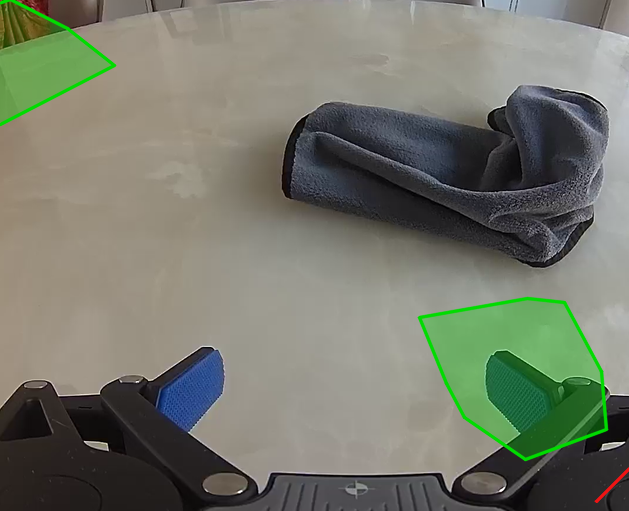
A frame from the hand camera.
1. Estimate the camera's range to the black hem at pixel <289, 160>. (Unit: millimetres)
346 mm
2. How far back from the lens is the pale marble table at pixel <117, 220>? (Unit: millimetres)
342 mm
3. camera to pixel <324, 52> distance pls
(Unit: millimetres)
514 mm
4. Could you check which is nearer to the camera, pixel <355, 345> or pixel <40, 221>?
Pixel <355, 345>
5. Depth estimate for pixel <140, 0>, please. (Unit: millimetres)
1282 mm
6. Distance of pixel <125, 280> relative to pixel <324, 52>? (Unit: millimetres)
376 mm
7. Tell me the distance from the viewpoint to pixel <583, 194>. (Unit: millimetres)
278 mm
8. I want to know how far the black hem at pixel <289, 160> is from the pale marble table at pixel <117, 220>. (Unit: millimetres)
151 mm
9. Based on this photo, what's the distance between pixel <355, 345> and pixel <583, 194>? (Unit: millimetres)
199 mm
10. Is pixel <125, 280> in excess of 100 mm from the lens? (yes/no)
Yes
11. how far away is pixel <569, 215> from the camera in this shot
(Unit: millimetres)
291 mm
